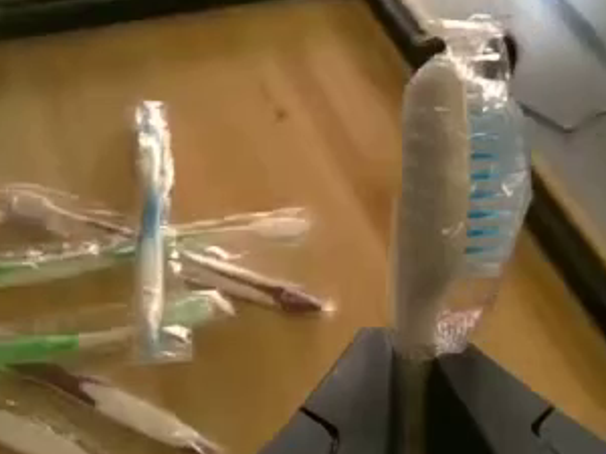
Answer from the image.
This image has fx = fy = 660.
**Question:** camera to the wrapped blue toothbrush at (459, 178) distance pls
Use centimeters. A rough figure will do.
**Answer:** 9 cm

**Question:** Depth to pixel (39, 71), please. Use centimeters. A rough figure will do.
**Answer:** 44 cm

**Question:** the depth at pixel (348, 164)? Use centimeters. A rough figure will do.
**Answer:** 42 cm

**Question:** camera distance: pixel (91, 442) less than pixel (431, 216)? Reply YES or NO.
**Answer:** NO

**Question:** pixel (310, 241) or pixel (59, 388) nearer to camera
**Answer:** Pixel (59, 388)

